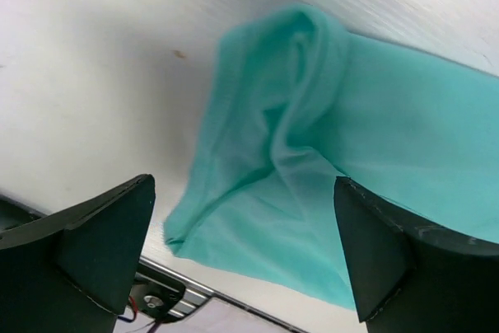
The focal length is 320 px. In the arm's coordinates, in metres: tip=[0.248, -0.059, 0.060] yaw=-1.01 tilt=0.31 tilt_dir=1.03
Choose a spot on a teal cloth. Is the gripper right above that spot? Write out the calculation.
Teal cloth: pixel (315, 102)
Spot straight below the gripper: (257, 127)
Gap right in the image ≈ 0.032 m
Gap up in the image ≈ 0.020 m
Image right, in the arm's axes = (cos(yaw), sin(yaw)) = (cos(-1.01), sin(-1.01)) = (0.532, -0.847)
Image up, in the arm's axes = (-sin(yaw), cos(yaw)) = (0.847, 0.532)
Move = gap right × image right + gap up × image up = 0.032 × (0.532, -0.847) + 0.020 × (0.847, 0.532) = (0.034, -0.016) m
Target = tip + move = (0.248, -0.059) + (0.034, -0.016) = (0.282, -0.075) m
Distance to move = √(0.034² + (-0.016)²) = 0.038 m
Lined up (within 0.02 m)? 0.038 ≥ 0.02, so no
